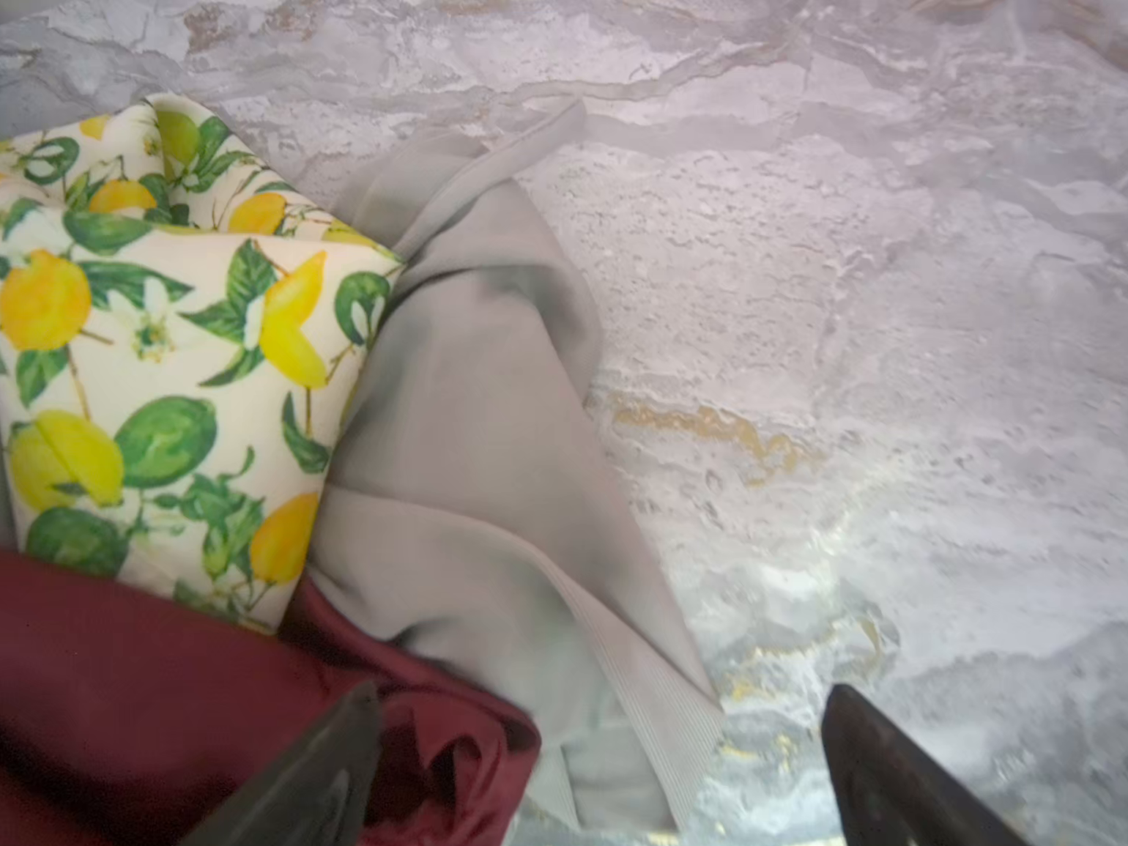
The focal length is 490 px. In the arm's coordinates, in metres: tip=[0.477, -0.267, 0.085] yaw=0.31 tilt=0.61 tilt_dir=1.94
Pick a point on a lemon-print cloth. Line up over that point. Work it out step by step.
Lemon-print cloth: at (177, 300)
Spot straight below the gripper: (602, 649)
Offset right in the picture ≈ -0.097 m
Offset up in the picture ≈ 0.083 m
Picture right, in the arm's axes = (cos(yaw), sin(yaw)) = (cos(0.31), sin(0.31)) = (0.952, 0.305)
Picture up, in the arm's axes = (-sin(yaw), cos(yaw)) = (-0.305, 0.952)
Move = offset right × picture right + offset up × picture up = -0.097 × (0.952, 0.305) + 0.083 × (-0.305, 0.952) = (-0.118, 0.049) m
New position = tip + move = (0.477, -0.267) + (-0.118, 0.049) = (0.359, -0.218) m
Distance to move = √((-0.118)² + 0.049²) = 0.128 m
Lined up before the move (within 0.02 m)? 0.128 ≥ 0.02, so no
